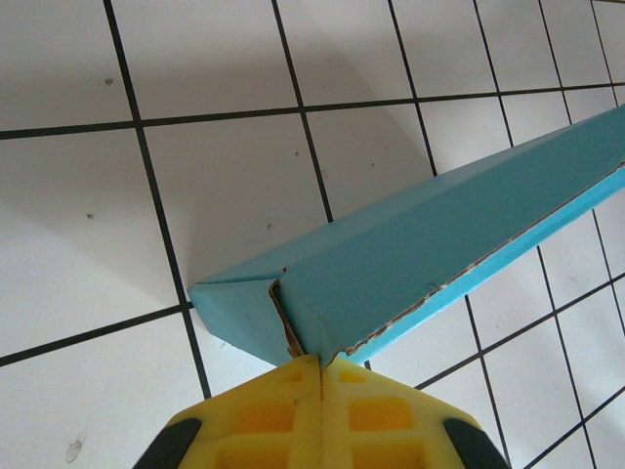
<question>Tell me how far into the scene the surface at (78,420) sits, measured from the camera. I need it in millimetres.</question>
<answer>178</answer>
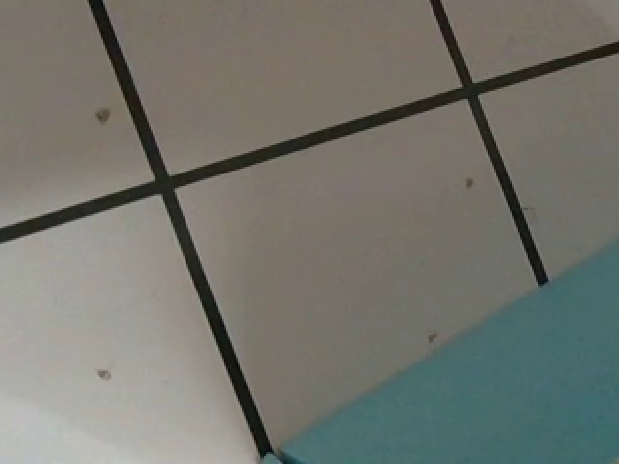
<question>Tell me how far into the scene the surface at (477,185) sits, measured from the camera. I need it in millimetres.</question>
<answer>246</answer>
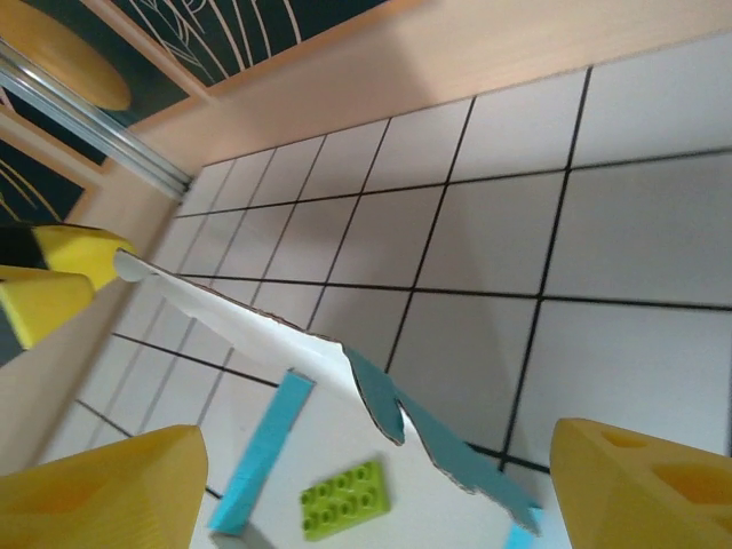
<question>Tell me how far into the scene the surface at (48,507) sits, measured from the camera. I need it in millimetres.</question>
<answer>69</answer>
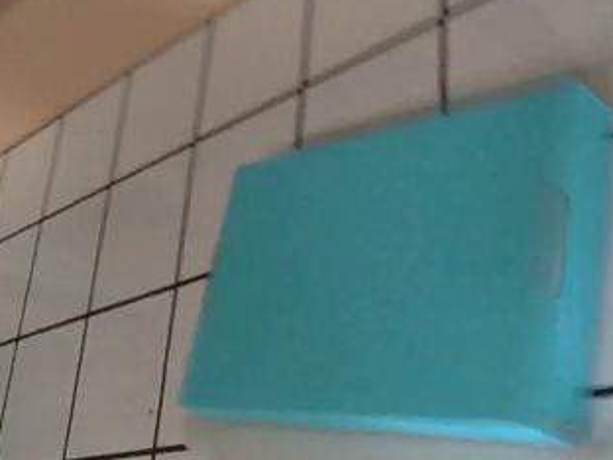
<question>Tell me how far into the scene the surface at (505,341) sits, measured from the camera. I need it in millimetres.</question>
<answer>258</answer>
